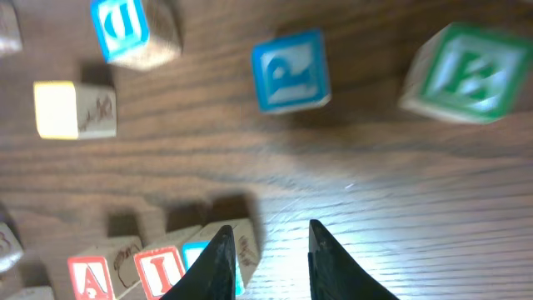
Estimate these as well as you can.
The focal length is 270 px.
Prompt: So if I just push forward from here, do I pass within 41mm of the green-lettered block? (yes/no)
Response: no

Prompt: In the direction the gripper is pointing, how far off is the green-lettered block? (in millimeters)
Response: 31mm

